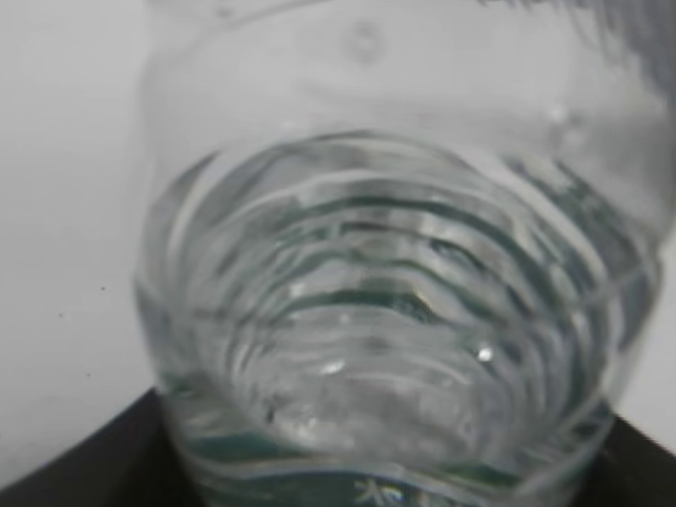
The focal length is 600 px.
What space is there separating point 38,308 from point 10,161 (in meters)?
0.083

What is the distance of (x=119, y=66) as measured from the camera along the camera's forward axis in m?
0.295

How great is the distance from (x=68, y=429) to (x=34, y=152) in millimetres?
131

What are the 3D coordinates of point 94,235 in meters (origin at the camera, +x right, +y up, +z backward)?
(-0.081, 0.006, -0.204)

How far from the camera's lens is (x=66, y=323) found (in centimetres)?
17.4

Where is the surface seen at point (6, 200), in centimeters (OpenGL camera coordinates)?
(-11.5, 1.9, -21.3)

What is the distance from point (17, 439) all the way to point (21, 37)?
238 mm

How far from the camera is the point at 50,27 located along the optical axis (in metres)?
0.318

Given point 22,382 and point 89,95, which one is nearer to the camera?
point 22,382

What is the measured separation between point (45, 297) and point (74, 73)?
0.149 metres

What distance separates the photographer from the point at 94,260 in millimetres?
195

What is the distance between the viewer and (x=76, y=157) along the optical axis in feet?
0.776

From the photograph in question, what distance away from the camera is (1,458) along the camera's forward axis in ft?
0.466

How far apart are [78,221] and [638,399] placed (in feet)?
0.613

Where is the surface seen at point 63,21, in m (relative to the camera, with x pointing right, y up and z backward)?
(-0.147, 0.125, -0.324)

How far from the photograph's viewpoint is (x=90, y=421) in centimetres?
15.1

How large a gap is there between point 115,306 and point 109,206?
5.1 cm

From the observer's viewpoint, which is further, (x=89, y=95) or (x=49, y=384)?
(x=89, y=95)

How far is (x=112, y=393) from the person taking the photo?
15.8cm

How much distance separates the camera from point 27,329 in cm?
17.1
